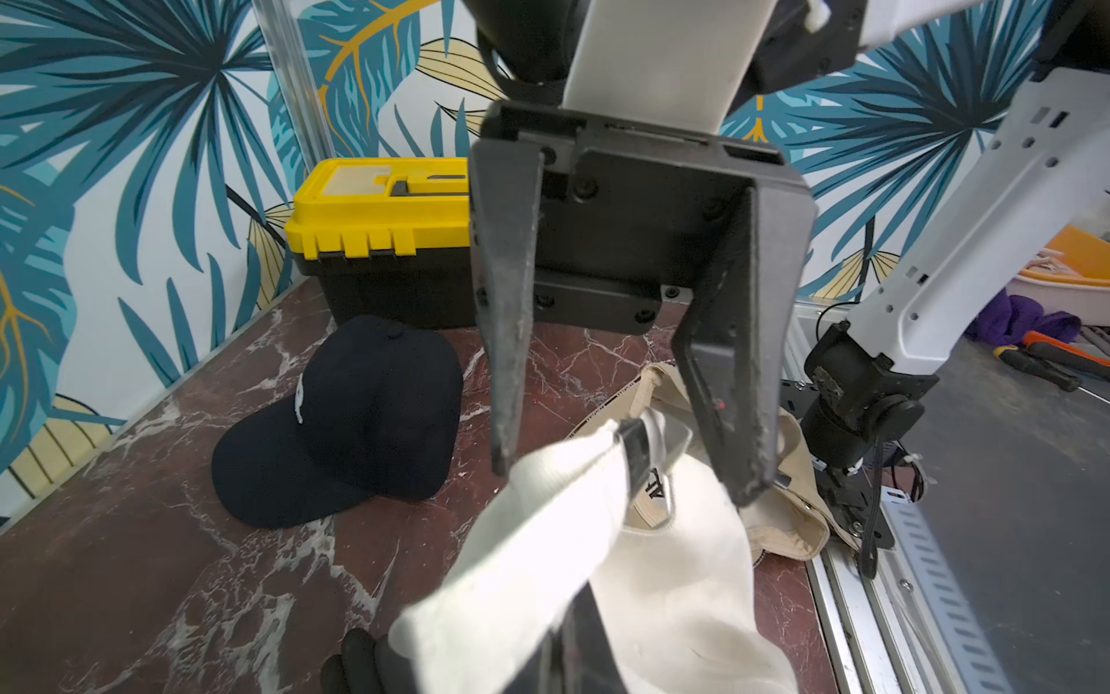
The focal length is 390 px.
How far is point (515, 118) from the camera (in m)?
0.12
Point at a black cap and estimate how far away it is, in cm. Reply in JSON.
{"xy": [359, 420], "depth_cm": 34.1}
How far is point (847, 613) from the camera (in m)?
0.33
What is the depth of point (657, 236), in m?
0.13
